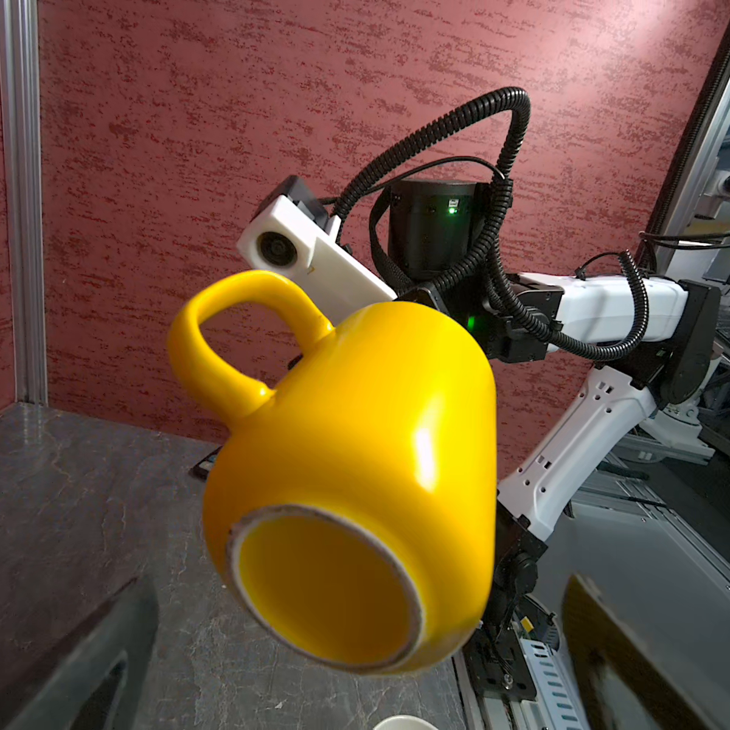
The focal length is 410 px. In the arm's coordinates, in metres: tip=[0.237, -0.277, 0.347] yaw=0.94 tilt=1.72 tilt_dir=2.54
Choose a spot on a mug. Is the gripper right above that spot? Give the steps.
Mug: at (348, 479)
Where the gripper would land: (358, 593)
Offset right in the picture ≈ -0.008 m
Offset up in the picture ≈ 0.000 m
Picture right, in the arm's axes = (cos(yaw), sin(yaw)) = (cos(0.94), sin(0.94)) = (0.590, 0.808)
Picture up, in the arm's axes = (-sin(yaw), cos(yaw)) = (-0.808, 0.590)
Move = offset right × picture right + offset up × picture up = -0.008 × (0.590, 0.808) + 0.000 × (-0.808, 0.590) = (-0.005, -0.006) m
Target = tip + move = (0.237, -0.277) + (-0.005, -0.006) = (0.232, -0.283) m
Distance to move = √((-0.005)² + (-0.006)²) = 0.008 m
Lined up (within 0.02 m)? 0.008 < 0.02, so yes
